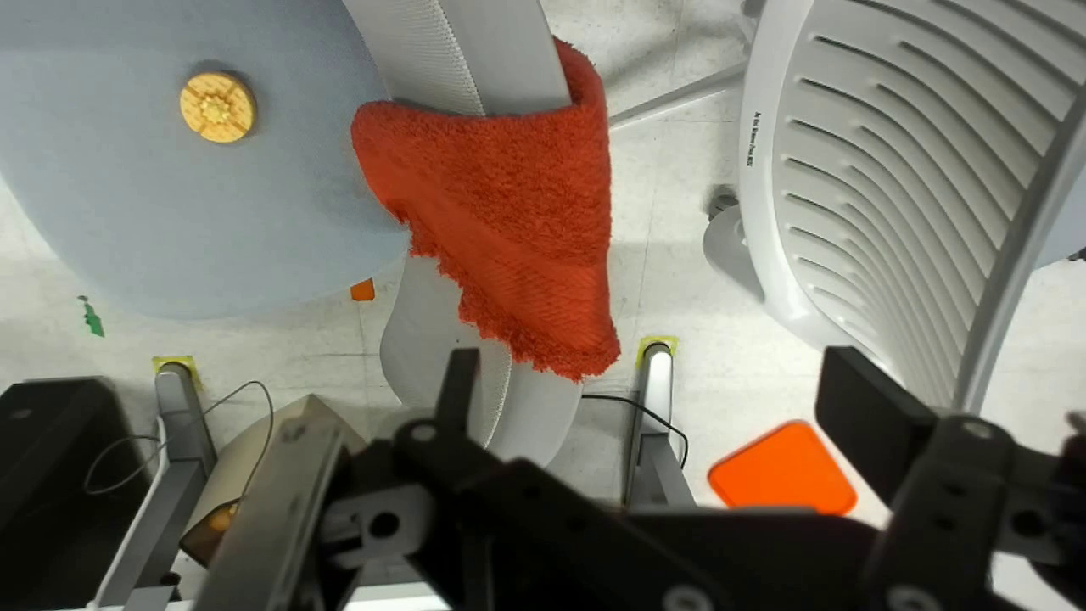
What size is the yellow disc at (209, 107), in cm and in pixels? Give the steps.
True span ≈ 7.3 cm
Opposite edges: (181, 107), (254, 107)
Span in pixels = 254 − 181 = 73 px
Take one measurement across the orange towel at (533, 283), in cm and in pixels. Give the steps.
True span ≈ 14.8 cm
Opposite edges: (478, 117), (565, 376)
Span in pixels = √((565 − 478)² + (376 − 117)²) = 273 px
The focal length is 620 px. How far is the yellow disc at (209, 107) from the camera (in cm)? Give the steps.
Distance = focal length × true span / span in pixels = 620 × 7.3 / 73 = 62.0 cm
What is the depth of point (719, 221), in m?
0.816
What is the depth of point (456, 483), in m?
0.095
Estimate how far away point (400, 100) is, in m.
0.393
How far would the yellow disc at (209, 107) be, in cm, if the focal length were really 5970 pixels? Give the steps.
Distance = focal length × true span / span in pixels = 5970 × 7.3 / 73 = 597.0 cm
